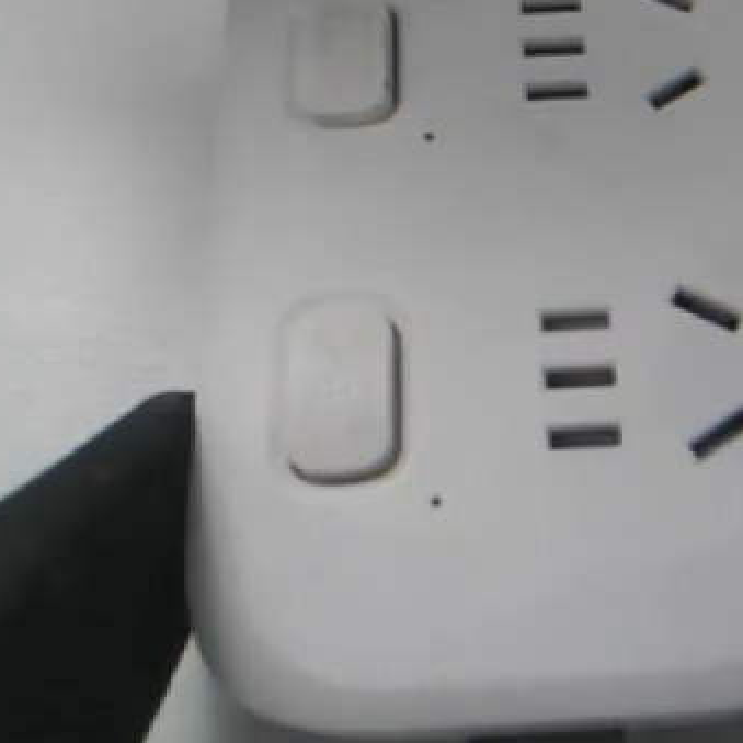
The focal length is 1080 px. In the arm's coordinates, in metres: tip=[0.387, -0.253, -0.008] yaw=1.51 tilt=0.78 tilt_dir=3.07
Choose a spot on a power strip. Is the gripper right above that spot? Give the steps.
Power strip: pixel (538, 562)
Spot straight below the gripper: (546, 515)
Gap right in the image ≈ -0.001 m
Gap up in the image ≈ -0.007 m
Image right, in the arm's axes = (cos(yaw), sin(yaw)) = (cos(1.51), sin(1.51)) = (0.061, 0.998)
Image up, in the arm's axes = (-sin(yaw), cos(yaw)) = (-0.998, 0.061)
Move = gap right × image right + gap up × image up = -0.001 × (0.061, 0.998) + (-0.007) × (-0.998, 0.061) = (0.007, -0.001) m
Goal = tip + move = (0.387, -0.253) + (0.007, -0.001) = (0.394, -0.254) m
Length of the move = √(0.007² + (-0.001)²) = 0.007 m
Lined up (within 0.02 m)? 0.007 < 0.02, so yes
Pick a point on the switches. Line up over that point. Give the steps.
Switches: pixel (338, 391)
Spot straight below the gripper: (546, 515)
Gap right in the image ≈ -0.021 m
Gap up in the image ≈ 0.009 m
Image right, in the arm's axes = (cos(yaw), sin(yaw)) = (cos(1.51), sin(1.51)) = (0.061, 0.998)
Image up, in the arm's axes = (-sin(yaw), cos(yaw)) = (-0.998, 0.061)
Move = gap right × image right + gap up × image up = -0.021 × (0.061, 0.998) + 0.009 × (-0.998, 0.061) = (-0.010, -0.020) m
Goal = tip + move = (0.387, -0.253) + (-0.010, -0.020) = (0.377, -0.273) m
Length of the move = √((-0.010)² + (-0.020)²) = 0.022 m
Already lined up (within 0.02 m)? 0.022 ≥ 0.02, so no
